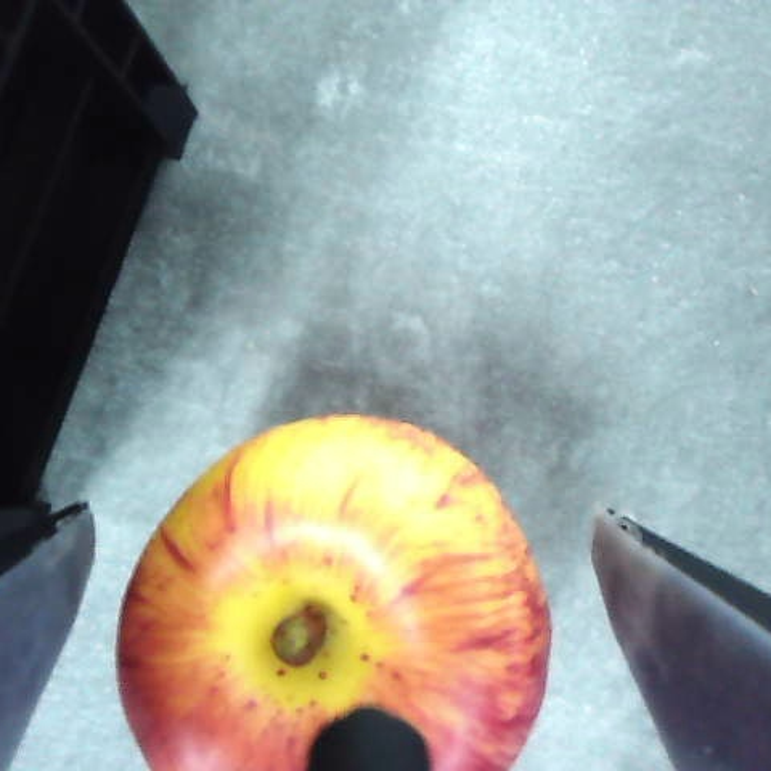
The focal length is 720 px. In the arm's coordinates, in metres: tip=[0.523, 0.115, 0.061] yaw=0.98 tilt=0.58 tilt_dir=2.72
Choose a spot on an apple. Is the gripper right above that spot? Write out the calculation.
Apple: pixel (334, 599)
Where the gripper would land: (359, 523)
Error right in the picture ~ -0.001 m
Error up in the picture ~ -0.011 m
Picture right, in the arm's axes = (cos(yaw), sin(yaw)) = (cos(0.98), sin(0.98)) = (0.557, 0.830)
Picture up, in the arm's axes = (-sin(yaw), cos(yaw)) = (-0.830, 0.557)
Move = error right * picture right + error up * picture up = -0.001 * (0.557, 0.830) + (-0.011) * (-0.830, 0.557) = (0.009, -0.007) m
Goal = tip + move = (0.523, 0.115) + (0.009, -0.007) = (0.532, 0.108) m
Length of the move = sqrt(0.009**2 + (-0.007)**2) = 0.011 m
Lined up (within 0.02 m)? 0.011 < 0.02, so yes
